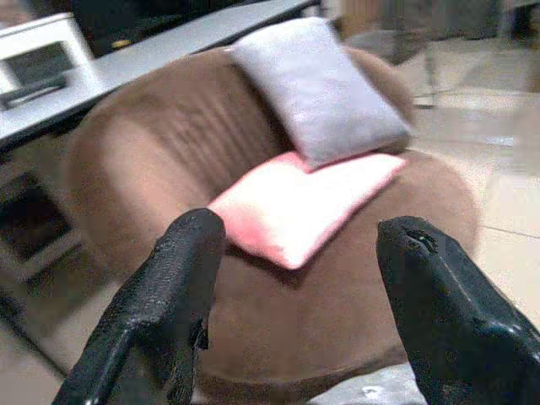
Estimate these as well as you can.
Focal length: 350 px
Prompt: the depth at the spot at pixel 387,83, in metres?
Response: Around 0.887 m.

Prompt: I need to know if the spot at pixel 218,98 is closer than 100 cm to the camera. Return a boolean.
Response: True

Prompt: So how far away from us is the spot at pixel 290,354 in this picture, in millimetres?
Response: Around 556 mm.

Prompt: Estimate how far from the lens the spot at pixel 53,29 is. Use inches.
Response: Around 49.4 in.

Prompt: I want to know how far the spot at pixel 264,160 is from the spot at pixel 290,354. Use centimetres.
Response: Around 50.9 cm.

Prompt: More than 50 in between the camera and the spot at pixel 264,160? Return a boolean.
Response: False

